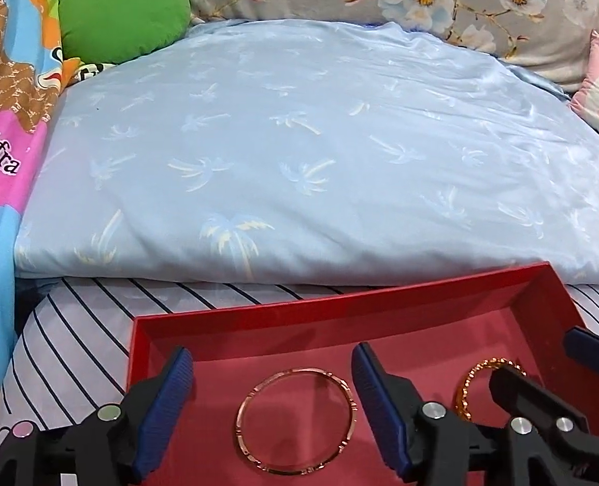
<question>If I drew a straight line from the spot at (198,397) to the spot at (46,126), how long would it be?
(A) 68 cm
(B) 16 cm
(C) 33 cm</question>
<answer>(C)</answer>
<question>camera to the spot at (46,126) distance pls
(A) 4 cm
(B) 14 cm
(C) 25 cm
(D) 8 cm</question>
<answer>(C)</answer>
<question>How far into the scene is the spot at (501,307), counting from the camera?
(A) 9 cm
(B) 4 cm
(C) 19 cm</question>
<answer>(C)</answer>
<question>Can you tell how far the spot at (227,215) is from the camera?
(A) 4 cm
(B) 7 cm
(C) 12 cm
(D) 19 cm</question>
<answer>(D)</answer>
